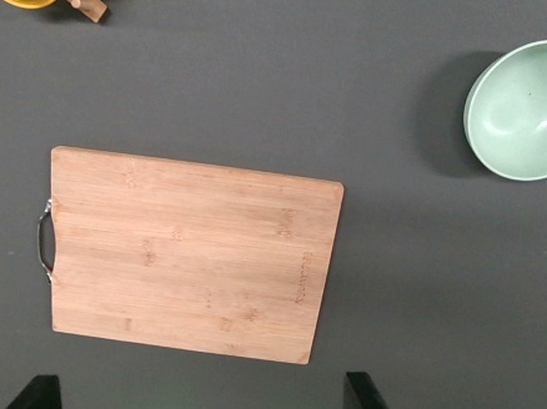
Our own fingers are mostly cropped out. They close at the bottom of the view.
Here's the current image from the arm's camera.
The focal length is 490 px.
Query: What is the current distance between the fingertips and the wooden cutting board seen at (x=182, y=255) (cm)?
Result: Roughly 41.4 centimetres.
